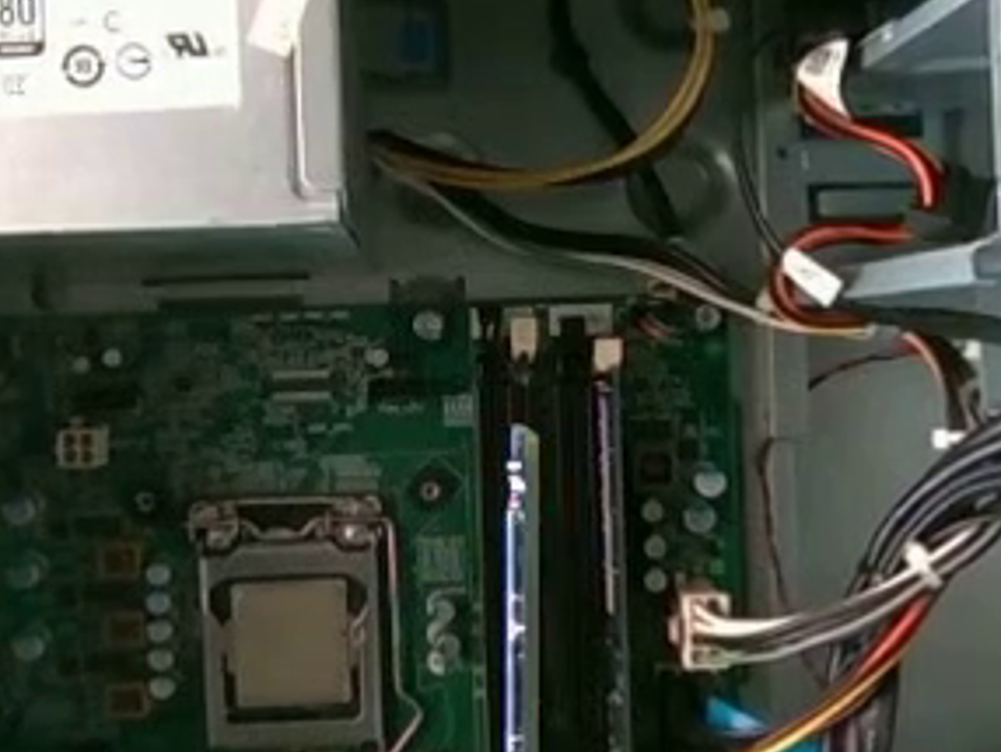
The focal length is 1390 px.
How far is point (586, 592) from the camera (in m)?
0.355
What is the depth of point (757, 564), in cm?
37.8
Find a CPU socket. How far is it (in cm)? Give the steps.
Pixel: (292, 571)
Edges: (290, 502), (300, 750)
Span in the image = sqrt((300 - 290)^2 + (750 - 502)^2) = 248 px
True span ≈ 6.5 cm
Depth = focal length * true span / span in the image = 1390 * 6.5 / 248 = 36.4 cm
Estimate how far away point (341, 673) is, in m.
0.360
